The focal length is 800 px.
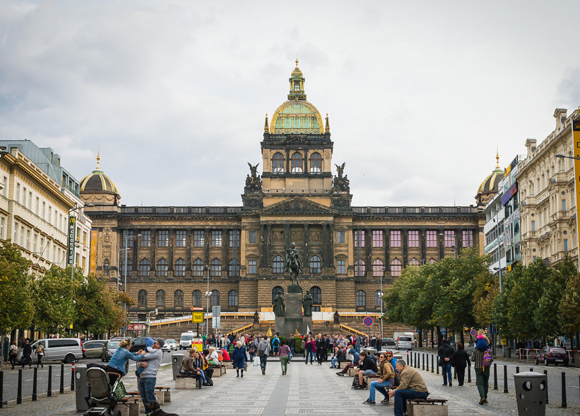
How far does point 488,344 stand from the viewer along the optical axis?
27.6 meters

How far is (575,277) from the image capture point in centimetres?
5568

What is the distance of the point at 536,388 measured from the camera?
17514 millimetres

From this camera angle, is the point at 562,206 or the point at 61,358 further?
the point at 562,206

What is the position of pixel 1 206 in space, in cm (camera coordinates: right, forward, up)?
(-2452, 6797, 11)

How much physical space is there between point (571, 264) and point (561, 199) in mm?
15391

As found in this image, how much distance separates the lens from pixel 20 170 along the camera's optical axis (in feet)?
239

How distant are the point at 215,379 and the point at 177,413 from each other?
53.7ft

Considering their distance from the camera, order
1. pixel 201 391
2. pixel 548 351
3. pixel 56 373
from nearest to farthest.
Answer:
pixel 201 391
pixel 56 373
pixel 548 351

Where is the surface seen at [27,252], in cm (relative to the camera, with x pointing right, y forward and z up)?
(-2455, 7460, -419)

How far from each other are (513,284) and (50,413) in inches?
1984

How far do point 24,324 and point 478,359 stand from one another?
4028cm

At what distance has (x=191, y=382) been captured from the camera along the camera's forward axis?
31619 millimetres

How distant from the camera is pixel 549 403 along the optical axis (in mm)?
24653

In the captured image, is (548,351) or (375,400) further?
(548,351)

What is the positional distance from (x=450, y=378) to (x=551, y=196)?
47.4 meters

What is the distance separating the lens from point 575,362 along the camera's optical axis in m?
55.9

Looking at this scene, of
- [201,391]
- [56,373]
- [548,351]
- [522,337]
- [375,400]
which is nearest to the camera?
[375,400]

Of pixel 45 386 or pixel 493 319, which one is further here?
pixel 493 319

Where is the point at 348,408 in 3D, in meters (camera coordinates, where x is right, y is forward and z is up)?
(1.75, 23.68, -5.98)

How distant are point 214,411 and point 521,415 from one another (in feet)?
28.9

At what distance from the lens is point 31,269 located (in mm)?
77081

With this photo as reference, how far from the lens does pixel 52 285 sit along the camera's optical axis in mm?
65716
